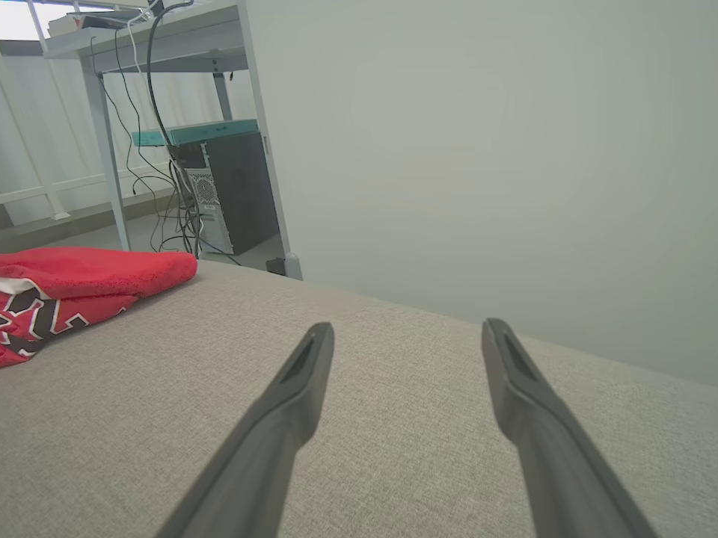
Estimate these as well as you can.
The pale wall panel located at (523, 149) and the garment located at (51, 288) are 22.0 inches apart.
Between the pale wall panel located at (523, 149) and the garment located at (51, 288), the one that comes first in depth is the garment.
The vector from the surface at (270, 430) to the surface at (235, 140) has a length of 59.9 inches.
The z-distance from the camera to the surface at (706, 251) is 16.0 inches.
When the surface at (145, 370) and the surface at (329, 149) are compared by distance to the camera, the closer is the surface at (145, 370).
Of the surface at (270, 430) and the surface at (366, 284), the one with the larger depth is the surface at (366, 284).
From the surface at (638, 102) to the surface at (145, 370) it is 22.9 inches.
